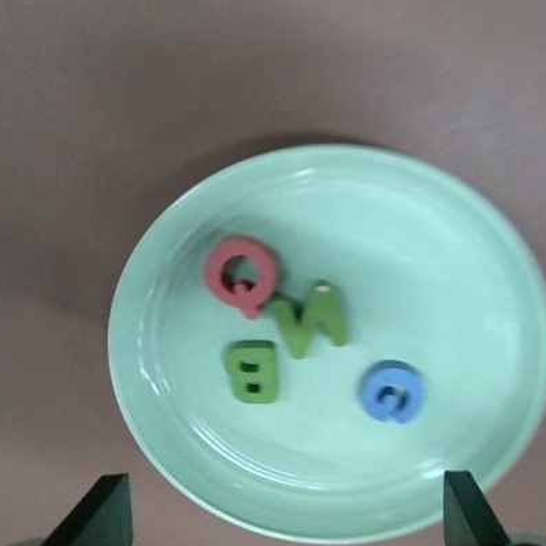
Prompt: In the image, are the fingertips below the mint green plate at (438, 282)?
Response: Yes.

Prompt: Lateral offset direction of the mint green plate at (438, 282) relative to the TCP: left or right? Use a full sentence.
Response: To grasp the mint green plate, the jaws have to slide right.

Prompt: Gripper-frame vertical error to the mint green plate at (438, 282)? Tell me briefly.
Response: Go 2.1 inches up.

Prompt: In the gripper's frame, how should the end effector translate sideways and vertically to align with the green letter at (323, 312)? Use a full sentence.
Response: The gripper should go 0.5 inches to the right and 1.5 inches up.

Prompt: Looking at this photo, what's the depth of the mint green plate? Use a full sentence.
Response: The z-distance from the camera to the mint green plate is 9.6 inches.

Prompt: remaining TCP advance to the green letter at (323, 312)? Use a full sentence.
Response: Depth-wise, along the approach, the green letter at (323, 312) lies in front of the fingers by 3.4 inches.

